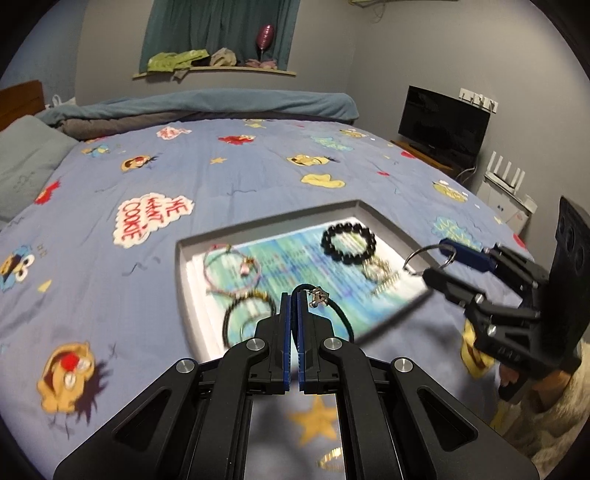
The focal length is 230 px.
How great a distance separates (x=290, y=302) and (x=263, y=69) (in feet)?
8.051

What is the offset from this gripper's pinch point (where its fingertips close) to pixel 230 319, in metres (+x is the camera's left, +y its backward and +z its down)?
(0.065, -0.086, 0.042)

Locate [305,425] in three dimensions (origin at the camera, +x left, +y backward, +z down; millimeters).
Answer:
(-9, -145, 151)

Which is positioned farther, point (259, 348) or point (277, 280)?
point (277, 280)

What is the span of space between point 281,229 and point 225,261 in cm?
9.3

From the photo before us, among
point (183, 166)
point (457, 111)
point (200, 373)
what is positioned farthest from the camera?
point (457, 111)

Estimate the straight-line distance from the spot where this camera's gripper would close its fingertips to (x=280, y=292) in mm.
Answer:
124

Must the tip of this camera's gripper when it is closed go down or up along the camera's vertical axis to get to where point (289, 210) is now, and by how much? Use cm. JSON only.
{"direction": "up", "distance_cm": 9.2}

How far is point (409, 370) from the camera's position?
0.061 meters

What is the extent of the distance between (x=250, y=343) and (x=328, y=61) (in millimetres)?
2755

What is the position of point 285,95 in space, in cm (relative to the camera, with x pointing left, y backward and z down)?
(5.2, -105.3, -80.9)

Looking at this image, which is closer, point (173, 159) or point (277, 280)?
point (277, 280)

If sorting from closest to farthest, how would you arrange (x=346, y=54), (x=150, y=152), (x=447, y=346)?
(x=447, y=346) < (x=150, y=152) < (x=346, y=54)

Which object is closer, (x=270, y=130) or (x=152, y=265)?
(x=152, y=265)

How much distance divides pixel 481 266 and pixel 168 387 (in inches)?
9.16

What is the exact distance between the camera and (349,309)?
0.242 m

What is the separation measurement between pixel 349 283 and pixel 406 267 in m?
0.099

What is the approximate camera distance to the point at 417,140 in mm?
1435

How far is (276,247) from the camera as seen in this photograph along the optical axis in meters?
0.309

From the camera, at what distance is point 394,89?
1.598 metres

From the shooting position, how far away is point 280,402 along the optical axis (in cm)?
15.7

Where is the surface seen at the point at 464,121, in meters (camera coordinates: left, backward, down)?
(-1.126, -1.027, -0.812)

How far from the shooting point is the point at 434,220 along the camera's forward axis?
1.409 feet

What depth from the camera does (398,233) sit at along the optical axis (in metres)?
0.318

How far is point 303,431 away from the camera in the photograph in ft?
0.463

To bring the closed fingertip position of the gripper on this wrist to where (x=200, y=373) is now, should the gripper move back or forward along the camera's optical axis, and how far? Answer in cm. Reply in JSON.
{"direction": "back", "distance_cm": 6.4}

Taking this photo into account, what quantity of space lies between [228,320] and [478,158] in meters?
1.695
